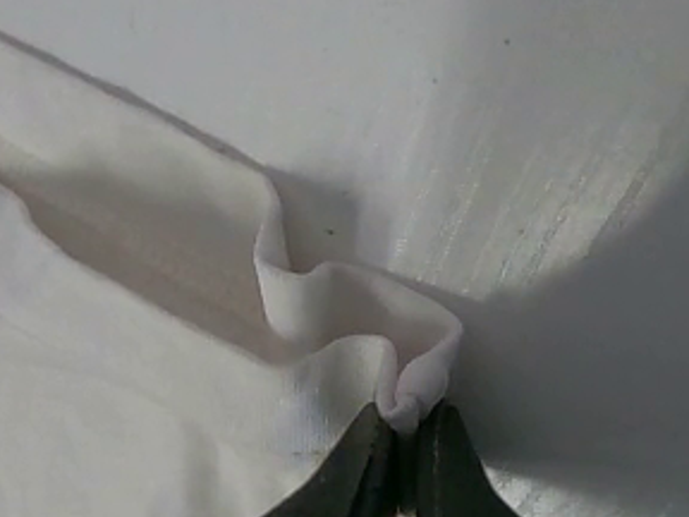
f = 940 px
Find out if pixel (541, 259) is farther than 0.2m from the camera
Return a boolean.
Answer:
false
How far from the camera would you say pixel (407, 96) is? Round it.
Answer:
0.14m
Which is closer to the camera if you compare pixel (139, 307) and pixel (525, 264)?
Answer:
pixel (525, 264)
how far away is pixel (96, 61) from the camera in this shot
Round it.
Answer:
0.17m
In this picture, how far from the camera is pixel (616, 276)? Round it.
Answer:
0.12m
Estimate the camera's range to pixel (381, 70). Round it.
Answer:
0.14m
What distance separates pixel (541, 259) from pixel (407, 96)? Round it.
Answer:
0.03m
